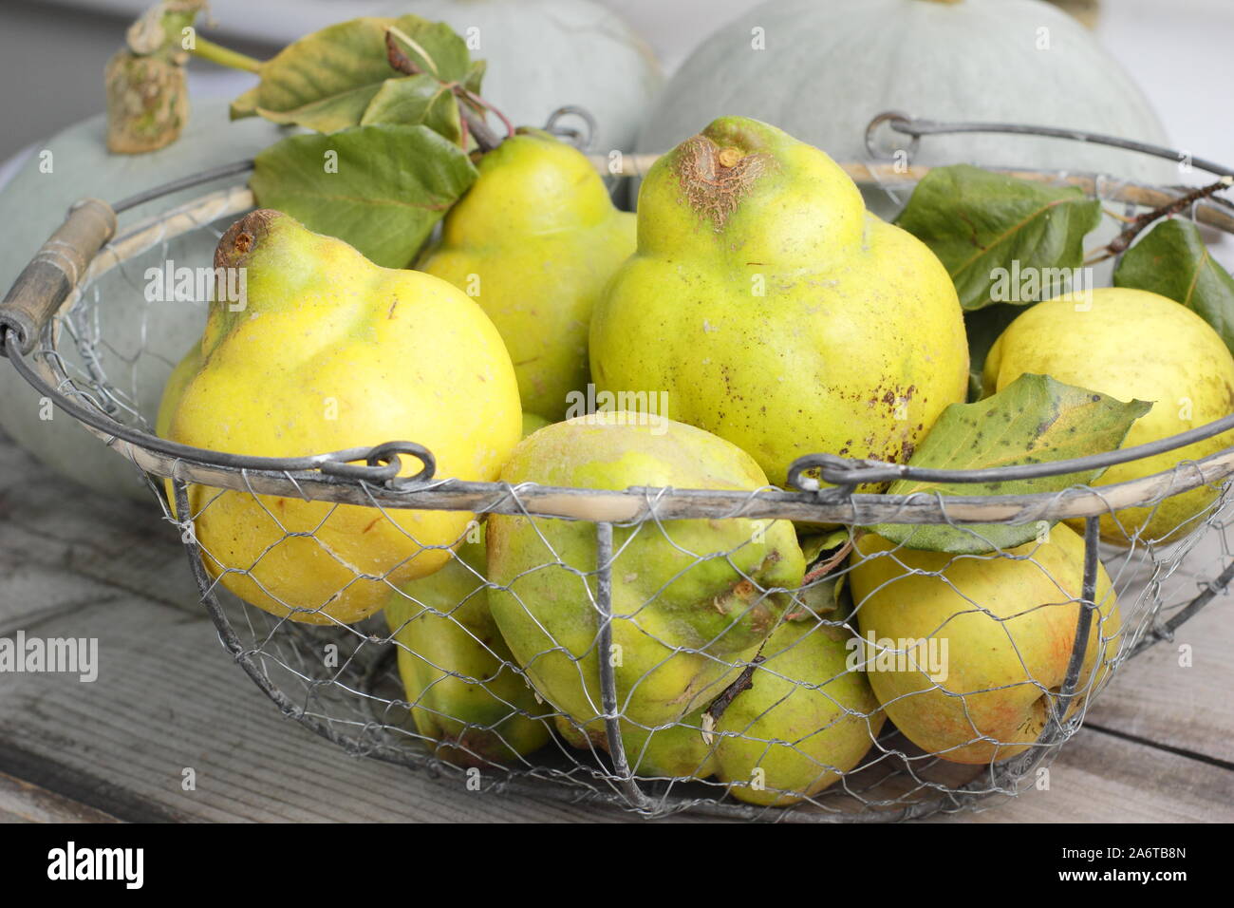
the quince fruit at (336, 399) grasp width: 85 millimeters
